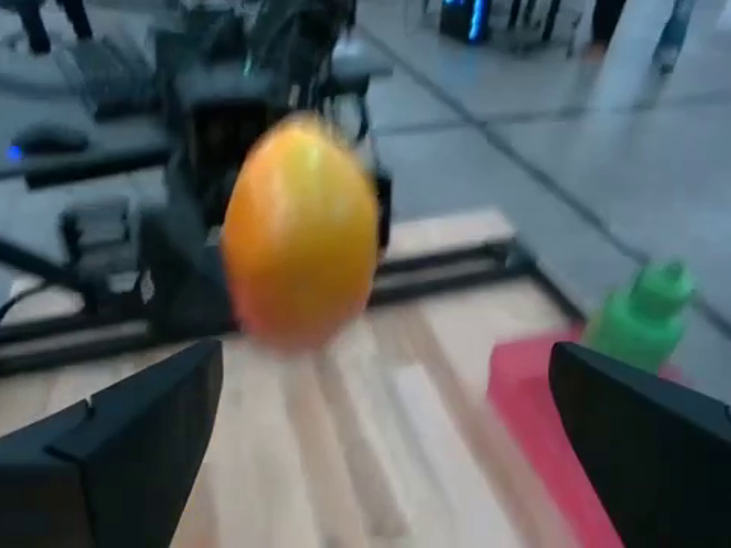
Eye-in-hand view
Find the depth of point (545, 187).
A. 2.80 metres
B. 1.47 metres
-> A.
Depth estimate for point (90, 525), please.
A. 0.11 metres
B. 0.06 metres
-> B.
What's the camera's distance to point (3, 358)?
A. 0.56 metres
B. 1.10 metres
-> A.
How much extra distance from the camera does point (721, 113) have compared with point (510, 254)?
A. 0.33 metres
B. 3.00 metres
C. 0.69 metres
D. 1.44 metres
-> B.
